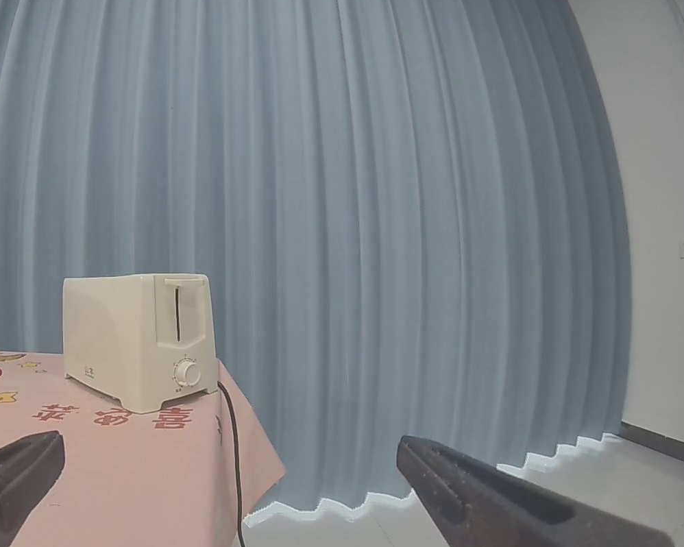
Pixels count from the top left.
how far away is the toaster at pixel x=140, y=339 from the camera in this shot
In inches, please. ~13.5 inches
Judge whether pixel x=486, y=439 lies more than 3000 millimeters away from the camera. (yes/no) No
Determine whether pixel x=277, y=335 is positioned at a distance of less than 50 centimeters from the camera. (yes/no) No
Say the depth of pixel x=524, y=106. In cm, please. ~158.5 centimeters
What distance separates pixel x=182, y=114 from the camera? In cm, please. ~110.9 centimeters
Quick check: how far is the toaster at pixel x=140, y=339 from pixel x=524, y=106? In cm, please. ~186.4 centimeters
